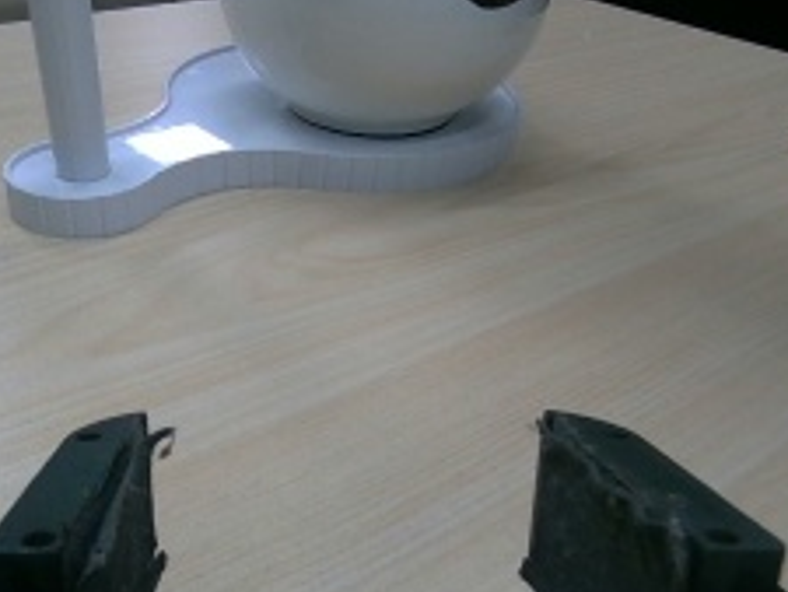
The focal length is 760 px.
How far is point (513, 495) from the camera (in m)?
0.183
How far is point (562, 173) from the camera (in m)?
0.331
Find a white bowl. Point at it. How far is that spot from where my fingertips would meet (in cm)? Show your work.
Where the fingertips would meet: pixel (352, 464), depth ≈ 11.4 cm
White bowl: pixel (376, 61), depth ≈ 27.6 cm
Ahead = object depth - fingertip depth = 27.6 - 11.4 = 16.2 cm
Right of the fingertips ≈ 2.3 cm
Down from the fingertips ≈ -13.6 cm
Distance = √(ahead² + right² + down²) = √(16.2² + 2.3² + (-13.6)²) = 21.3 cm
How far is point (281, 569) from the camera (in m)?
0.163
